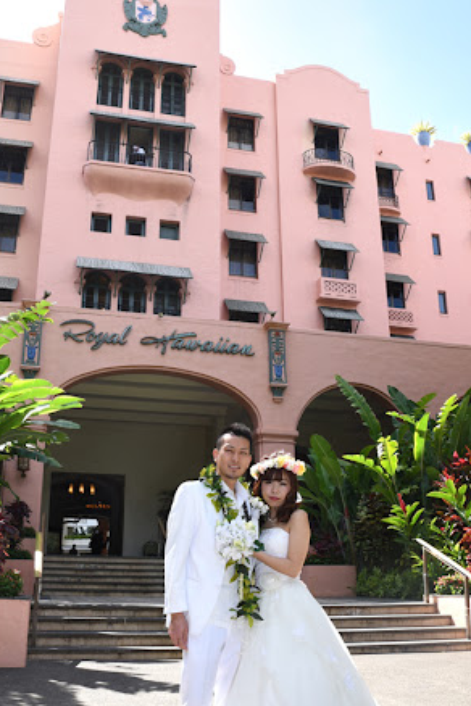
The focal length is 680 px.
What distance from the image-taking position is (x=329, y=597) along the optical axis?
44.2ft

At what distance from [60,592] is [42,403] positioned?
19.6 ft

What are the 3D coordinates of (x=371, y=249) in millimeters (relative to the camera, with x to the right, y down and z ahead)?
(4951, -3767, 25288)

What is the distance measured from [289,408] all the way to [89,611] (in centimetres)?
775

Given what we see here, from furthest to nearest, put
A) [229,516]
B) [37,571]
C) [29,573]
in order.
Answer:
1. [29,573]
2. [37,571]
3. [229,516]

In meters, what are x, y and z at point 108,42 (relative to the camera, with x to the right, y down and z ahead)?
(-4.25, -10.38, 23.23)

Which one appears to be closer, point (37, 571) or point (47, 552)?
point (37, 571)

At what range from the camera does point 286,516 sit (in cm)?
373

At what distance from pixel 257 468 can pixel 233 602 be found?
2.44 feet

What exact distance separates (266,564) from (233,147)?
75.6ft

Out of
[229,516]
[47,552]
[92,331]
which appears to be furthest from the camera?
[47,552]

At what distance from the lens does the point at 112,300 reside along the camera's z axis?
827 inches

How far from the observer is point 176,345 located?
16.2 meters

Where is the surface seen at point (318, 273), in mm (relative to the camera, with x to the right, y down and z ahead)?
(2898, -2777, 24212)

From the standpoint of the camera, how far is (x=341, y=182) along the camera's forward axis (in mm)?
25245

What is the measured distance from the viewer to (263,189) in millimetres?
24798

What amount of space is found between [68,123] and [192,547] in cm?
2112

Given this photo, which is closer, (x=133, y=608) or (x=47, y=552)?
(x=133, y=608)

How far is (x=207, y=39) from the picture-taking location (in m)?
24.4

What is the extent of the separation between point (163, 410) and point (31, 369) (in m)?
7.41

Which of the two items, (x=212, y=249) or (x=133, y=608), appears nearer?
(x=133, y=608)

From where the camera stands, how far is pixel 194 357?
642 inches

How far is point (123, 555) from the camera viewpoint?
898 inches
